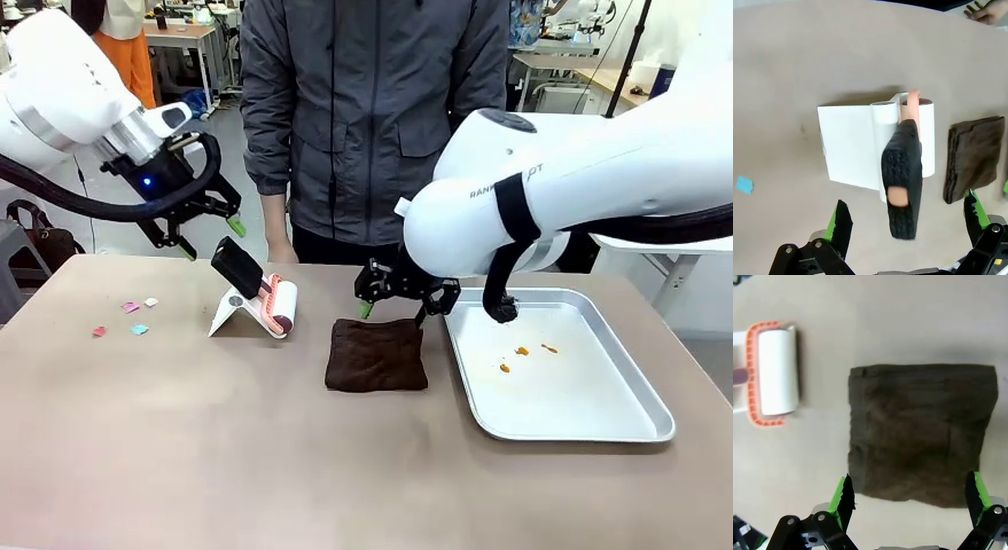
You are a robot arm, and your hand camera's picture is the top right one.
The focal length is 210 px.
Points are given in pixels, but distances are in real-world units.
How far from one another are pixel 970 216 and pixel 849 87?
0.217m

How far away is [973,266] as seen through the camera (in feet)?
0.210

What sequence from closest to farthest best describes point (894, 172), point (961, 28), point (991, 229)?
point (991, 229)
point (894, 172)
point (961, 28)

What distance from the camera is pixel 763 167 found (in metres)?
0.248

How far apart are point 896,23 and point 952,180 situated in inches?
11.51

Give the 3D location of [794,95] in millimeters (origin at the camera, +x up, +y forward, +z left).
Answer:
(53, 246, 96)

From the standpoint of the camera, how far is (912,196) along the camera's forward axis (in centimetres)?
14.8

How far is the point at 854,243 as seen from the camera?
0.327m

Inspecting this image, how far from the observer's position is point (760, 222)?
25.8 centimetres

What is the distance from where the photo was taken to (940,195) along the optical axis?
14.87 inches

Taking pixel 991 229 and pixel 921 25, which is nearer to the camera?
pixel 991 229

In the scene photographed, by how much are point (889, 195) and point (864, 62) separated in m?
0.191

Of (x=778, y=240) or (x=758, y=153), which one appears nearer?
(x=758, y=153)

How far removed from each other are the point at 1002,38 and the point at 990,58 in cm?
8.0

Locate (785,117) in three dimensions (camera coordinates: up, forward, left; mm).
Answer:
(26, 248, 107)

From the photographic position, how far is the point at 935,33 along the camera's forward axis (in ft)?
0.983

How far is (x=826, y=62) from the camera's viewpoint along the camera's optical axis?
0.827 feet

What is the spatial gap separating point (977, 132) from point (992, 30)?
0.229 meters

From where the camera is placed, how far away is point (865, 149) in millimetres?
232

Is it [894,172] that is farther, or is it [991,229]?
[894,172]

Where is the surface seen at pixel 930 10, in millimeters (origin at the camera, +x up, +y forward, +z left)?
(211, 287, -94)

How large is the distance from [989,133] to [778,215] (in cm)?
41.9

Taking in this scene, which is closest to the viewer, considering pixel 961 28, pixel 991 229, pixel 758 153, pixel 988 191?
pixel 991 229
